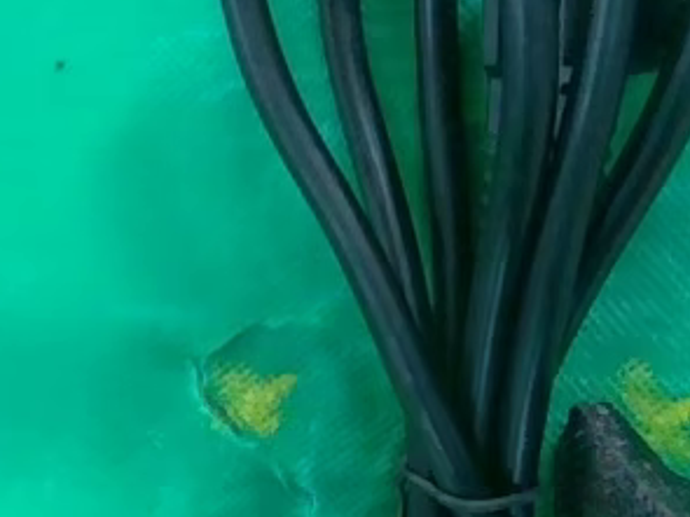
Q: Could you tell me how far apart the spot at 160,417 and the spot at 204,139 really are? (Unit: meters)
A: Approximately 0.047 meters.
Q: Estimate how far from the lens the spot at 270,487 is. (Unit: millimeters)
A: Somewhere near 170 millimeters.
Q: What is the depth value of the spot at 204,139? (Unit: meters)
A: That's 0.164 meters.
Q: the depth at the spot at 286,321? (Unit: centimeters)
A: Estimated at 16.6 centimeters.
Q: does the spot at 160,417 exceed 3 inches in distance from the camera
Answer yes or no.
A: Yes
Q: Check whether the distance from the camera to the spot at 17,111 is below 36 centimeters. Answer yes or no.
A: Yes
